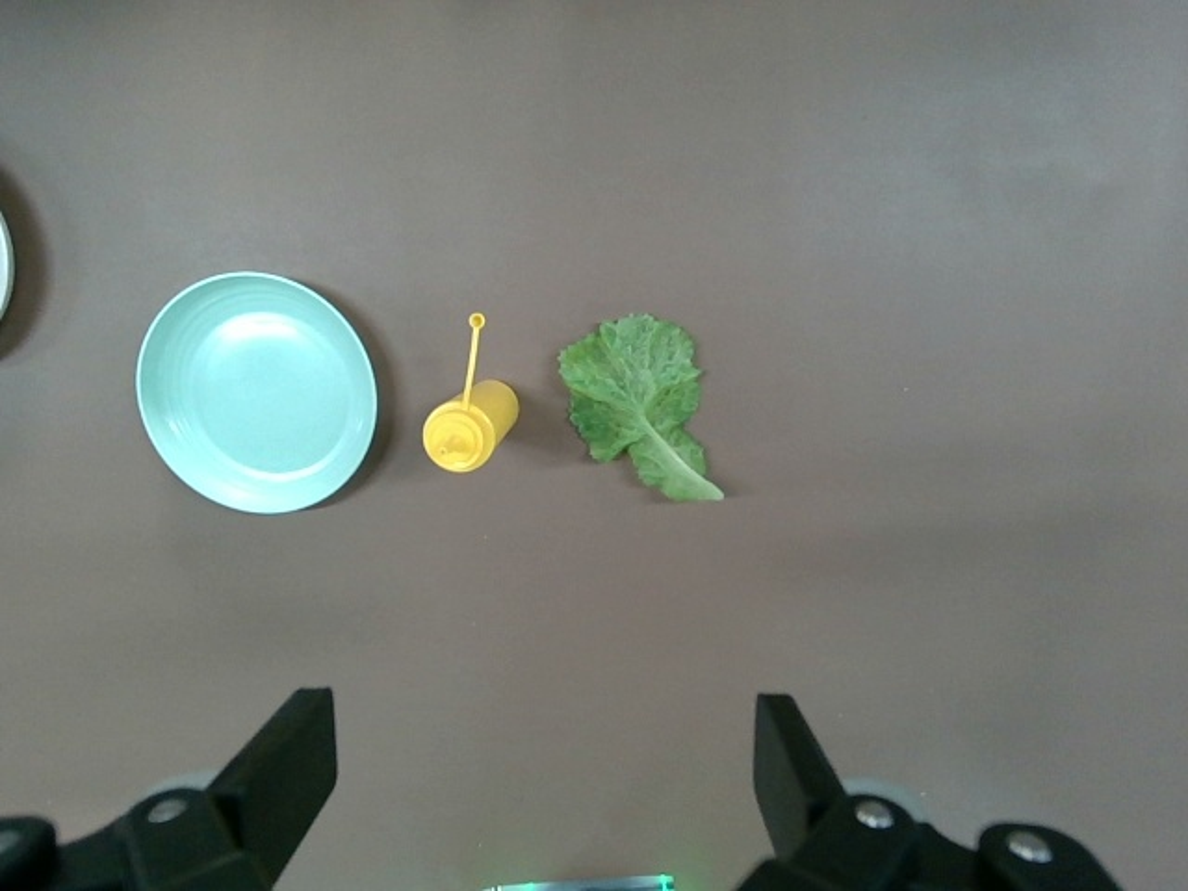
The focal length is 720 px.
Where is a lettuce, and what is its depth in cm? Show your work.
Position in the image: (632, 400)
Opposite edges: (620, 318), (651, 486)
Size in pixels = √((651 - 620)² + (486 - 318)²) = 171 px
True size ≈ 14.1 cm
Depth = focal length · true size / size in pixels = 720 · 14.1 / 171 = 59.4 cm
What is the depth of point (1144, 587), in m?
0.639
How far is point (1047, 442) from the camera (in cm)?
61.4
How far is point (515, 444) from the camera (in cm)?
61.9
